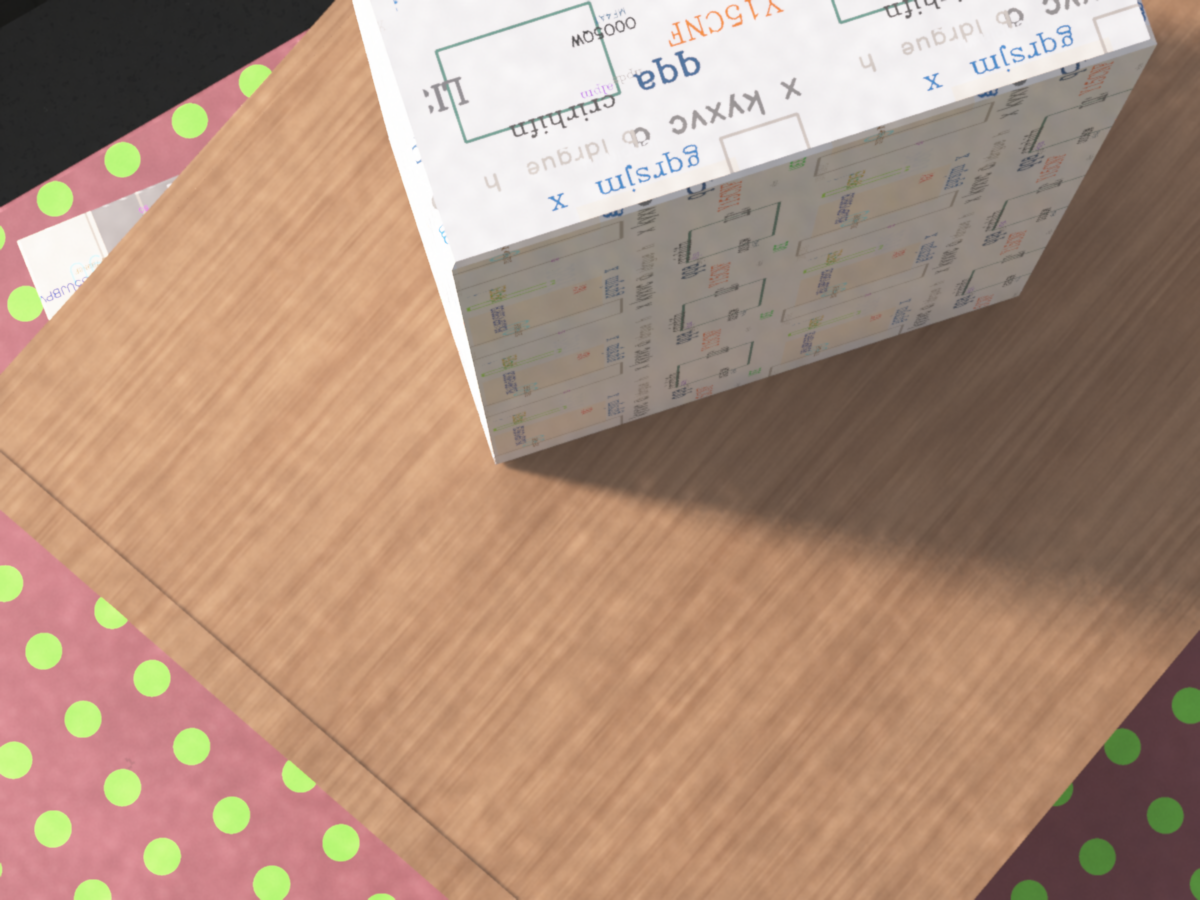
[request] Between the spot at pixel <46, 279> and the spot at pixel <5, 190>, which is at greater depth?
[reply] Looks like the spot at pixel <5, 190>.
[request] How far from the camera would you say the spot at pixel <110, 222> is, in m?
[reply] Looks like 1.160 m.
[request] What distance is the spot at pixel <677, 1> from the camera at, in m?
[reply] It's roughly 0.484 m from the lens.
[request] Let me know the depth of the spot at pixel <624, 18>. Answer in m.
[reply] The spot at pixel <624, 18> sits about 0.484 m away.
